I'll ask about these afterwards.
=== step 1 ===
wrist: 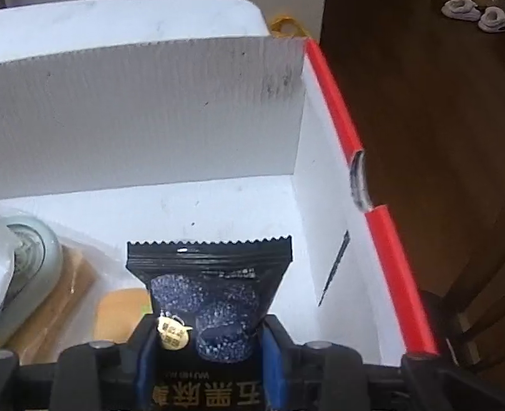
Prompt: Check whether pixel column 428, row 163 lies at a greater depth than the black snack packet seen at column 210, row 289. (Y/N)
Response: Y

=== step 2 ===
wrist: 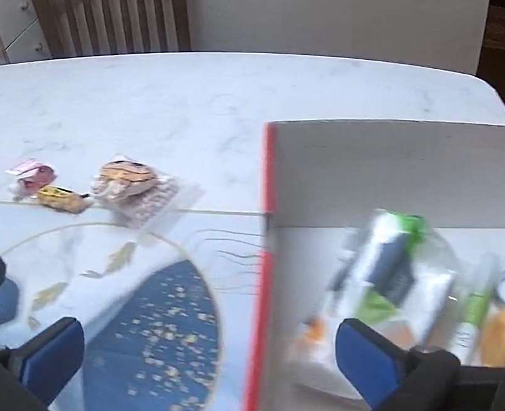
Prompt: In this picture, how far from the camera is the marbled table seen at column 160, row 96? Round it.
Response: 56 centimetres

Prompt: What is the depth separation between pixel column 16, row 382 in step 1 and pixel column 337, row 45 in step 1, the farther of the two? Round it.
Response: 170 centimetres

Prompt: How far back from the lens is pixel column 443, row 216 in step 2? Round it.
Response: 37 centimetres

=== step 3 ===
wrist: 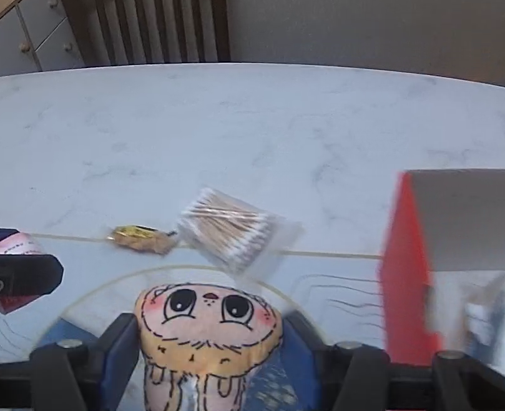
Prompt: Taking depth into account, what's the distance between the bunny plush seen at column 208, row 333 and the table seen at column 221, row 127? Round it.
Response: 40 centimetres

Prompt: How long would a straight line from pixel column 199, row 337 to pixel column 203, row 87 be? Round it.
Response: 48 centimetres

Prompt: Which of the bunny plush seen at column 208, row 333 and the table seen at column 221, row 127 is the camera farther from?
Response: the table

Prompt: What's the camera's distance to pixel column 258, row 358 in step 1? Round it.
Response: 13 centimetres

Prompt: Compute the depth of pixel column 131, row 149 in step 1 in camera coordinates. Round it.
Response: 28 centimetres

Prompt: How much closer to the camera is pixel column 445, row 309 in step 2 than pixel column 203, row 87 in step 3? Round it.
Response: 25 centimetres

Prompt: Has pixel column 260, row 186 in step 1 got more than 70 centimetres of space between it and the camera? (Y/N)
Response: N

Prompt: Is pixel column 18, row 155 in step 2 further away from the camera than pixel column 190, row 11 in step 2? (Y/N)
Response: N

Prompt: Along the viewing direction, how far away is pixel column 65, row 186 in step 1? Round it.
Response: 29 centimetres

